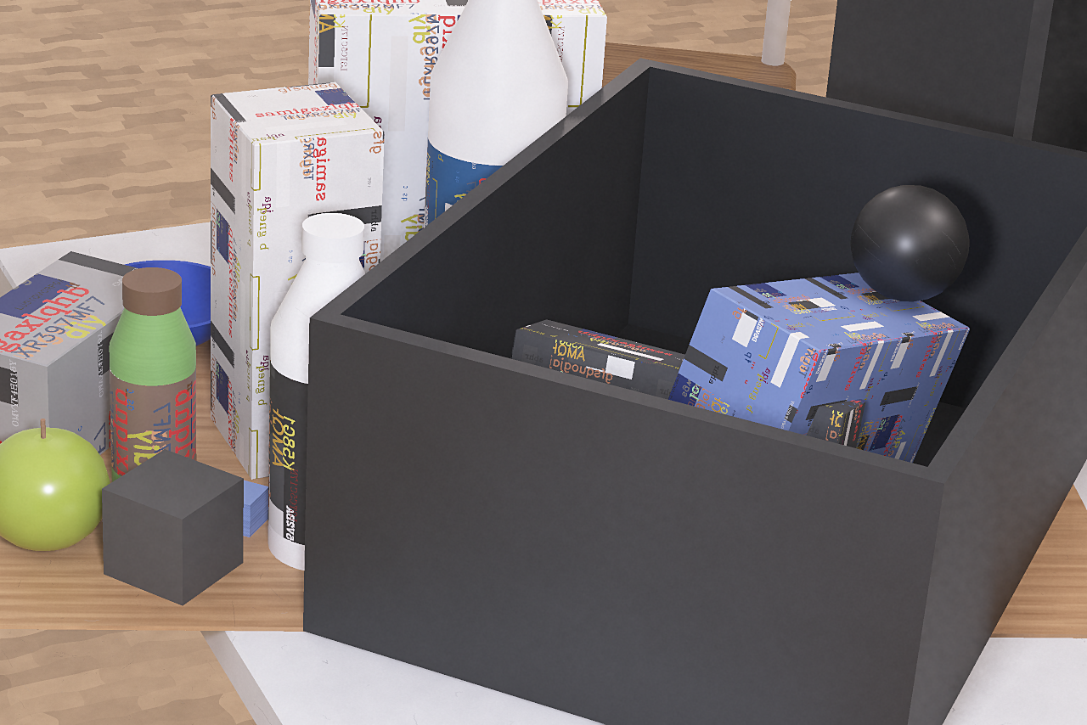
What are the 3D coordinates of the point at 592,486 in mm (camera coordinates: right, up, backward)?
(22, -55, -1128)

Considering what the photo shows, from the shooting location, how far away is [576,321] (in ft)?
4.791

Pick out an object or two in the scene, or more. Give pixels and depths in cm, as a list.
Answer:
- bottle (151,373): 129.1 cm
- cube (172,526): 122.9 cm

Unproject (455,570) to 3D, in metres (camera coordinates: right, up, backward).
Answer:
(-0.041, -0.097, -1.179)

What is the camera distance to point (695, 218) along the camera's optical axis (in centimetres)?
150.1

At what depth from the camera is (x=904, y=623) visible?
3.574ft

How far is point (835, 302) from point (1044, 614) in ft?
0.625

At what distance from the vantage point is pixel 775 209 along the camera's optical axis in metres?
1.476

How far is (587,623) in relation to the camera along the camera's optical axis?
1.160m

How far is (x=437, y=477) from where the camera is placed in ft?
3.811

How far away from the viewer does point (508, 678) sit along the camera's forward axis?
1.192 metres

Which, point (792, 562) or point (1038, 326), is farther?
point (1038, 326)

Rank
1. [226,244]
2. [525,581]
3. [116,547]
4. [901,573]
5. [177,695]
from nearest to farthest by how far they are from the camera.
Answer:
[901,573] < [525,581] < [116,547] < [226,244] < [177,695]

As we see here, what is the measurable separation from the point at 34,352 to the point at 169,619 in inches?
6.70

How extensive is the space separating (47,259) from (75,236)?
2.092 meters

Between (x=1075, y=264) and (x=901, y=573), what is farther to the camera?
(x=1075, y=264)

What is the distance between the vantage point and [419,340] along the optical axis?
44.98 inches

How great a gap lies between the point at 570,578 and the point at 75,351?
0.323 m
